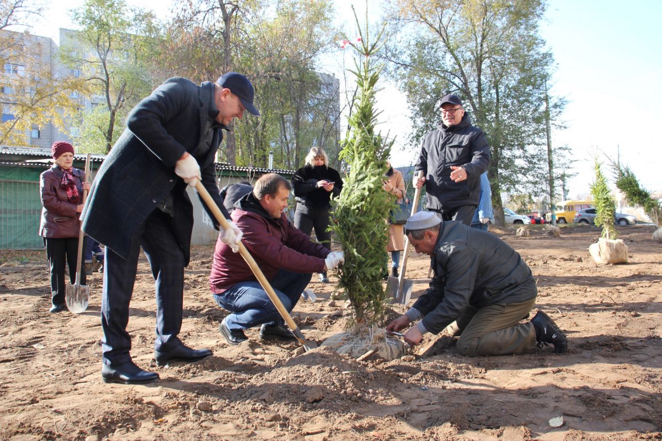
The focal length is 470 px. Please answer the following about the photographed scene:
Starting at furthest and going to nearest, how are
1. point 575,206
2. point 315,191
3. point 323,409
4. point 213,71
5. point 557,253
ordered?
point 575,206 → point 213,71 → point 557,253 → point 315,191 → point 323,409

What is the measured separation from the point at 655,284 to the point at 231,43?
17296mm

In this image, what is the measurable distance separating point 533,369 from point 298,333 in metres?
1.75

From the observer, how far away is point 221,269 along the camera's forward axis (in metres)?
4.20

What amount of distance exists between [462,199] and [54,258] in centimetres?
483

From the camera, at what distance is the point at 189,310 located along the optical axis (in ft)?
18.3

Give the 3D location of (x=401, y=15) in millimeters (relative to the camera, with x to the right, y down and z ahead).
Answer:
(3822, -11168, 25547)

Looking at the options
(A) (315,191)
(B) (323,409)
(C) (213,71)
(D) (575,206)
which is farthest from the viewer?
(D) (575,206)

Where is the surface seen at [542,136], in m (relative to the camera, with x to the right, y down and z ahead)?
(11.17, -4.44, 24.83)

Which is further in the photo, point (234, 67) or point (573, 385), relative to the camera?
point (234, 67)

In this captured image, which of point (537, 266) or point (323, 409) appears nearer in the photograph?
point (323, 409)

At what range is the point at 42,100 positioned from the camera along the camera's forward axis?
83.0ft

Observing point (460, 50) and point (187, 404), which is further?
point (460, 50)

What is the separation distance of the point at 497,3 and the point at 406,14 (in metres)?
4.67

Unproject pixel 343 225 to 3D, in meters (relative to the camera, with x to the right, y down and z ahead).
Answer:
(0.11, 0.04, 3.89)

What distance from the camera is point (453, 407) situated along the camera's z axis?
2.66 meters

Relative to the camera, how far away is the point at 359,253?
3.86m

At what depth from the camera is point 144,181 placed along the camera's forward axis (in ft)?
10.1

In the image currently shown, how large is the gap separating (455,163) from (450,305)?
211 centimetres

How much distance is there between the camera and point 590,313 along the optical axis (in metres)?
4.97

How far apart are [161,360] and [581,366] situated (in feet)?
9.89

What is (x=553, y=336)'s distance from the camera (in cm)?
367

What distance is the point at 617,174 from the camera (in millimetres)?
14875
